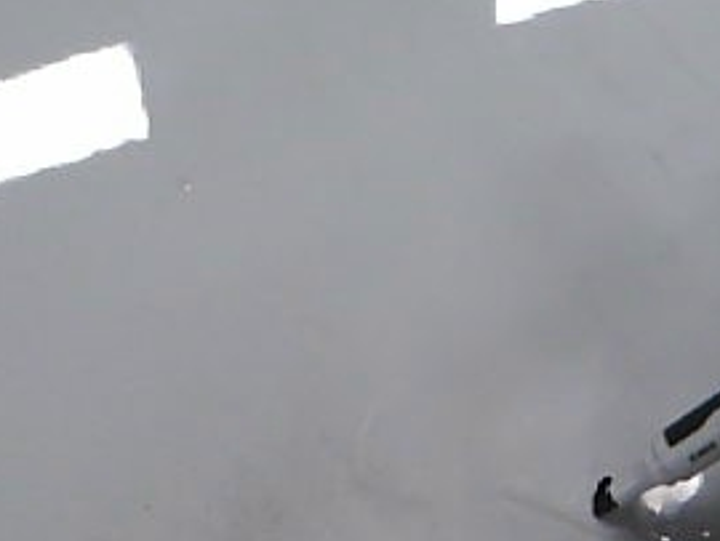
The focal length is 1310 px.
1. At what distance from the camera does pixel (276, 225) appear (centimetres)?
35.8
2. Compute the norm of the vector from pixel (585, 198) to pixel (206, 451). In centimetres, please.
15.4
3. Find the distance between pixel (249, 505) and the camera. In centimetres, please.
32.4
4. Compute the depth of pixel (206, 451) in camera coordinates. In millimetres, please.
325
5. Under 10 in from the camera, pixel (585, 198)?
Nope.
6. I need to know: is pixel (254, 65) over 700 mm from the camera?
Nope.
